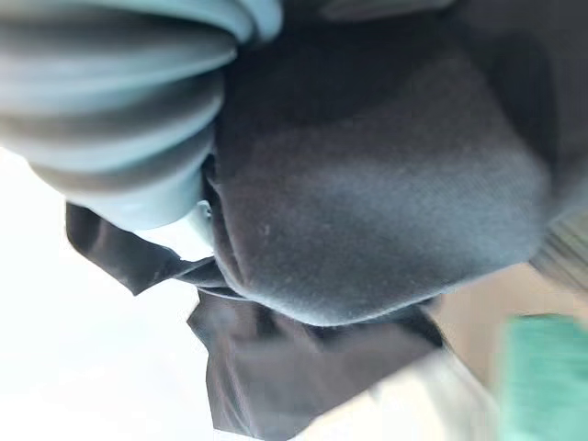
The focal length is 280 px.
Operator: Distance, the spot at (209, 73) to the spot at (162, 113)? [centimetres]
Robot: Roughly 2.5 cm
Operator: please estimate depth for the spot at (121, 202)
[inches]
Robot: Roughly 4.5 in
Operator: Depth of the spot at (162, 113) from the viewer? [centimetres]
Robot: Roughly 9.1 cm
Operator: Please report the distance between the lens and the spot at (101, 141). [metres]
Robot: Roughly 0.088 m
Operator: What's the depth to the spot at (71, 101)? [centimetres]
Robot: Roughly 7.9 cm
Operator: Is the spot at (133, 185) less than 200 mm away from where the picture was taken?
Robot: Yes
